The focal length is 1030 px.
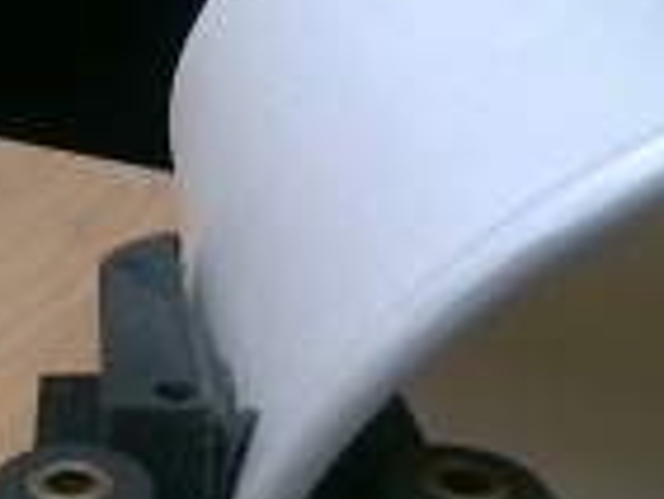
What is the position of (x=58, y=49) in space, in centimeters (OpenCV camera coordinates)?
(-33.6, -24.8, 122.6)

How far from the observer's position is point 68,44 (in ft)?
3.995

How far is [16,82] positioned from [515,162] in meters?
1.290

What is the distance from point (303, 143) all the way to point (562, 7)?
2.5cm

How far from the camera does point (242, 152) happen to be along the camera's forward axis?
120mm

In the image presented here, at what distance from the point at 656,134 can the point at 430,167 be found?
0.017m

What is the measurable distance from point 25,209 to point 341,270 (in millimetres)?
425

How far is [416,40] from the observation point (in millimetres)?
99

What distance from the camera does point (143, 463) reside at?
7.8 centimetres

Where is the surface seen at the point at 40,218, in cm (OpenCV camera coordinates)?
(-13.8, -1.5, 46.9)

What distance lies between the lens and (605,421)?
17.3 cm

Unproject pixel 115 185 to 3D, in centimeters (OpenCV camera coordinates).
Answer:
(-10.8, -3.2, 50.2)

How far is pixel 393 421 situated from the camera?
0.087 m

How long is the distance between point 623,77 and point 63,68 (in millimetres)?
1231

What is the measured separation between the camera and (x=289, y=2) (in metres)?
0.148

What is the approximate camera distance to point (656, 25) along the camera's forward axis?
8.4 centimetres

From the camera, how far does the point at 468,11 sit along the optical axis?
98 mm
